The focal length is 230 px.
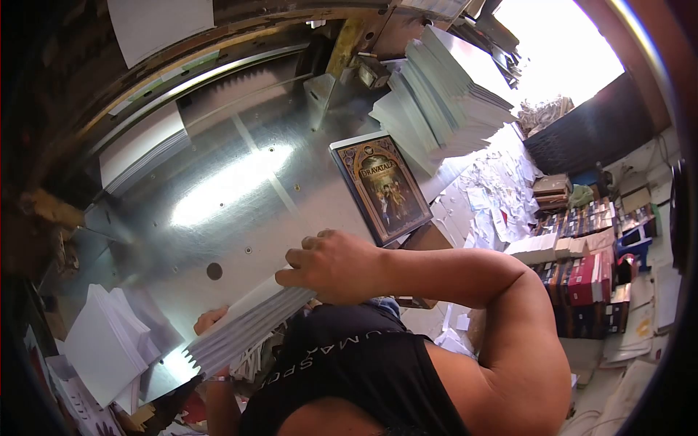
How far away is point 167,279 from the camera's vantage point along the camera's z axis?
411 mm

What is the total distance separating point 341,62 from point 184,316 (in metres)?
0.790

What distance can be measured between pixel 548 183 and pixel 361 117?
2.438 m

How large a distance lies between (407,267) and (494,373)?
16.2cm

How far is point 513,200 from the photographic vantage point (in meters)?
1.810

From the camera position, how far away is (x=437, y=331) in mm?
1308

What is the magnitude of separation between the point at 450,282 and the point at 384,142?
1.691 feet

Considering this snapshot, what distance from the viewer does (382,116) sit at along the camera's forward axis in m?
0.650

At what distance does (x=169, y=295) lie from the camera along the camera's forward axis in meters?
0.404

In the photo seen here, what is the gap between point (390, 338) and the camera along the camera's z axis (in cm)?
23.3

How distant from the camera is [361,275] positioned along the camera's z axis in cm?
25.9

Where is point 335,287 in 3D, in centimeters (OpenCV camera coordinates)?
(-0.9, 8.3, 26.2)

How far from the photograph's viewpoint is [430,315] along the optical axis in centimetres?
129.1

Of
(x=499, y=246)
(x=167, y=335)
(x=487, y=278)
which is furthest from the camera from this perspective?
(x=499, y=246)

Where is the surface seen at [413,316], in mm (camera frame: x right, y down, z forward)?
(419, 583, 1208)

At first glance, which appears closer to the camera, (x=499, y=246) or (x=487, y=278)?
(x=487, y=278)

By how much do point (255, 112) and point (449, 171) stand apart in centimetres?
66.9

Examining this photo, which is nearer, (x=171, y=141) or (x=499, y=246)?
(x=171, y=141)

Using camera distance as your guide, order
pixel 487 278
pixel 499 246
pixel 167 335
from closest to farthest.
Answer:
pixel 487 278 < pixel 167 335 < pixel 499 246

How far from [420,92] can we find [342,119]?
263 mm

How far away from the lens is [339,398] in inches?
6.48

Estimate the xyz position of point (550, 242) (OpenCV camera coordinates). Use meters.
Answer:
(1.524, 0.175, 1.111)
